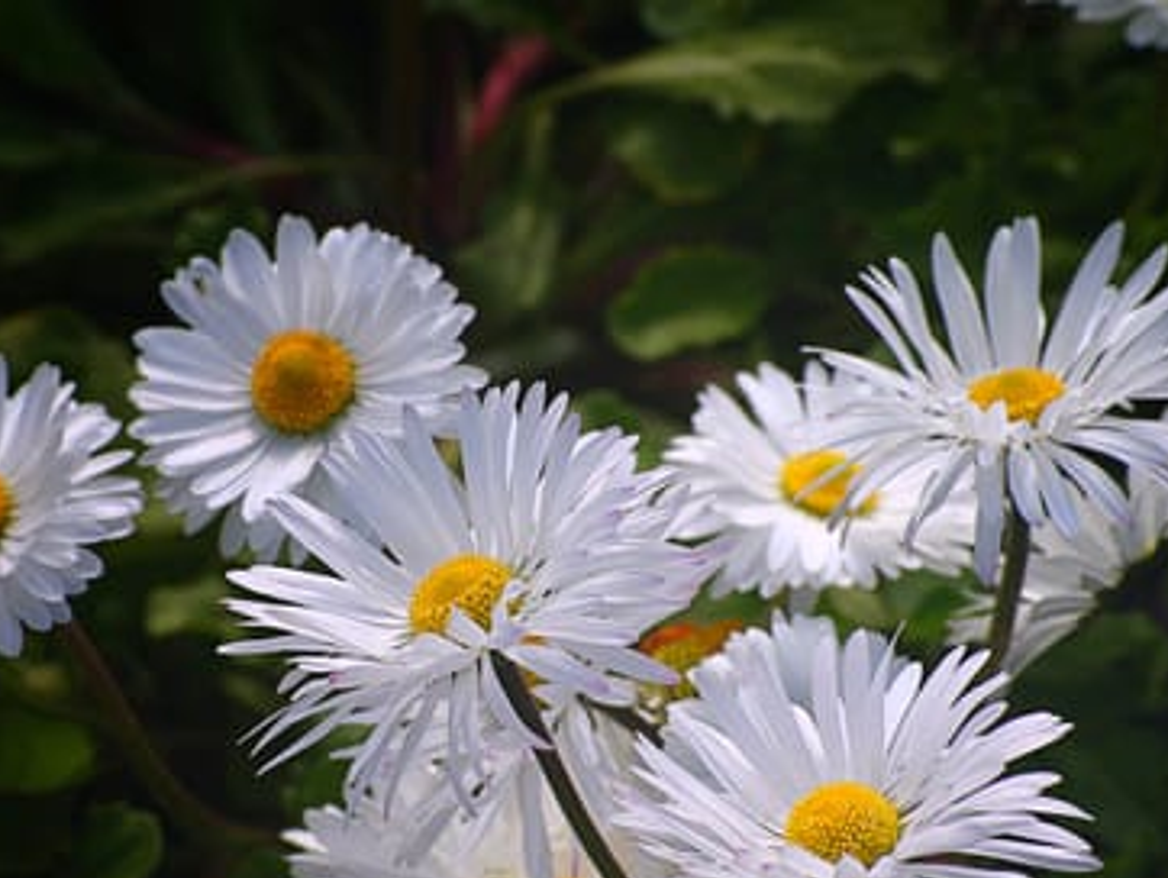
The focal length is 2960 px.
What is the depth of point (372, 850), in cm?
31.3
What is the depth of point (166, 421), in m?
0.328
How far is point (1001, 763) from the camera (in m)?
0.265
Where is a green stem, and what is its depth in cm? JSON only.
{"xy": [150, 753], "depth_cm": 34.9}
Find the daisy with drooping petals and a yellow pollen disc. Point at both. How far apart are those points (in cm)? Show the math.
Daisy with drooping petals: at (466, 585), depth ≈ 28.2 cm
Yellow pollen disc: at (843, 821), depth ≈ 26.9 cm
Difference across the image ≈ 4.1 cm
Depth difference = 28.2 - 26.9 = 1.3 cm
Total distance = √(difference across the image² + depth difference²) = √(4.1² + 1.3²) = 4.3 cm
